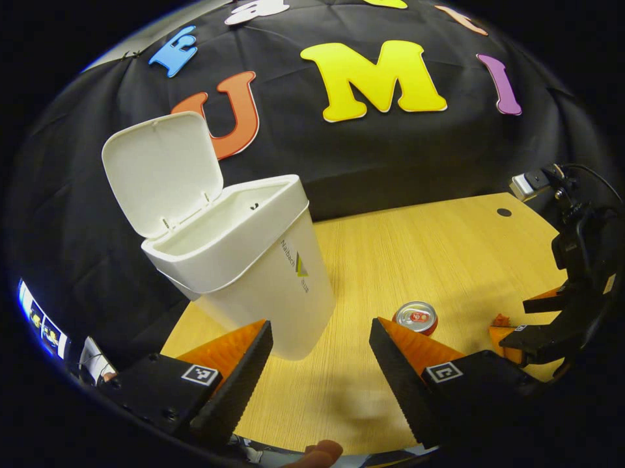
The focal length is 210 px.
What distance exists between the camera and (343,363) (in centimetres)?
27.1

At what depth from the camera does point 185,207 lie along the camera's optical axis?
29.0 cm

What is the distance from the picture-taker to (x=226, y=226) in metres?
0.338

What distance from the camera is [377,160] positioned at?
19.36 inches

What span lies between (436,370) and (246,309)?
18.6 centimetres

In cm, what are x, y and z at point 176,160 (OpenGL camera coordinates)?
(-21.7, 13.2, -26.0)

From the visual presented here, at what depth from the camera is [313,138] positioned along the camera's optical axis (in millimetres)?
473

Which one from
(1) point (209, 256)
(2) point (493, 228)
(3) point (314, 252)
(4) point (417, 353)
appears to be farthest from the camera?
(2) point (493, 228)

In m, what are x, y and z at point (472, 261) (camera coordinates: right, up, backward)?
(0.347, -0.067, -0.353)

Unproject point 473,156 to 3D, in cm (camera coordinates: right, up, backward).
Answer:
(46.9, 26.7, -43.6)

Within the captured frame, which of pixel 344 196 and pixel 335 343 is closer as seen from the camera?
pixel 335 343

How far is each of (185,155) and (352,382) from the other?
482 millimetres

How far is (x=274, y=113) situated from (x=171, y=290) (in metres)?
0.916

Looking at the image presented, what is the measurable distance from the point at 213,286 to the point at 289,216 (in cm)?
11.9

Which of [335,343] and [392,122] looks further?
[392,122]

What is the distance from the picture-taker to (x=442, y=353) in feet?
0.253

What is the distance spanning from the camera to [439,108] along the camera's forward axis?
36.6 cm

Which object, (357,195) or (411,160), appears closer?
(411,160)

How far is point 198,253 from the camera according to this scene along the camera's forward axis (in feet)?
0.498

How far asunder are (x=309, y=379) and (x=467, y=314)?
295 mm

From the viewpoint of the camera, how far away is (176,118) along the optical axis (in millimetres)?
227

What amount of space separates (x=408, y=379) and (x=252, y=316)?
6.98 inches

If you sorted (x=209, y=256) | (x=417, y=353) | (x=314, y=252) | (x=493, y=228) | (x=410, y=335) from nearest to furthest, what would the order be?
(x=417, y=353), (x=410, y=335), (x=209, y=256), (x=314, y=252), (x=493, y=228)
